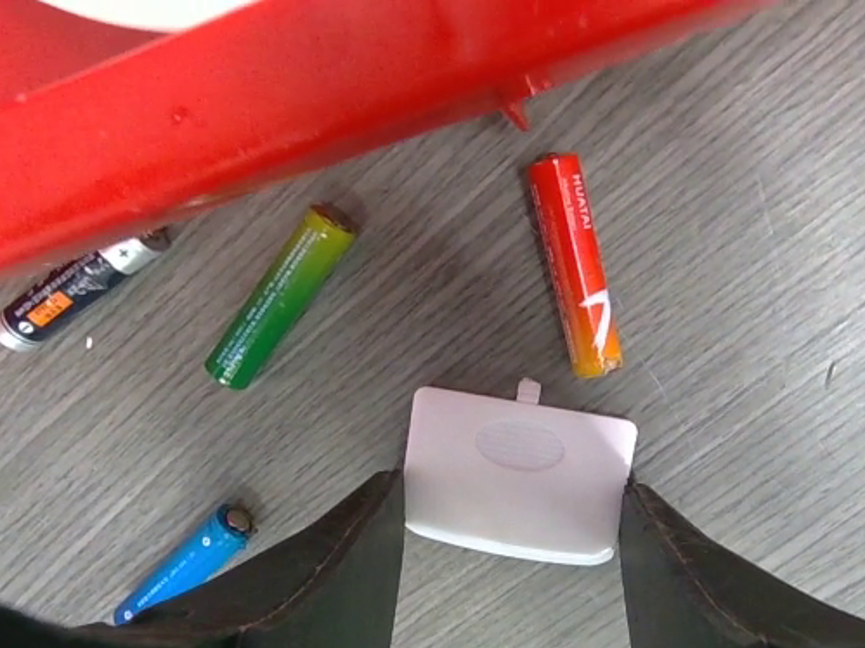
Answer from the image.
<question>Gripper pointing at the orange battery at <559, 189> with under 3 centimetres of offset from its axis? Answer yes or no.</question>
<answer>no</answer>
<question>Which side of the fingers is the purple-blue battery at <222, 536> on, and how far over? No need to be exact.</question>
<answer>0.07 metres left</answer>
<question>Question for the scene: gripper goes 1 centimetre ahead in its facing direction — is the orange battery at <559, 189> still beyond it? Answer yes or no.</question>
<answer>yes</answer>
